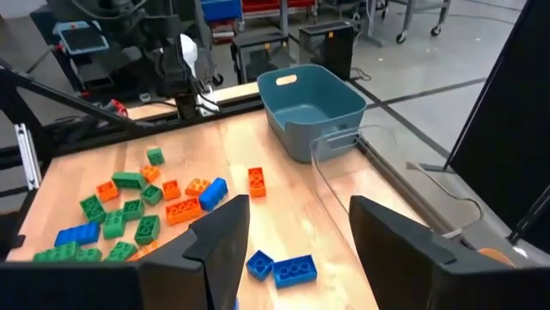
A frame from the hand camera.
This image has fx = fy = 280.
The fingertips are 34 cm off the tabletop.
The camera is 42 cm above the tabletop.
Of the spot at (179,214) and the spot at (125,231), the spot at (179,214) is higher.
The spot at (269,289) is 0 cm above the tabletop.
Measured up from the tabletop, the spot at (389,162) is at 2 cm.
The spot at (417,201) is 2 cm above the tabletop.
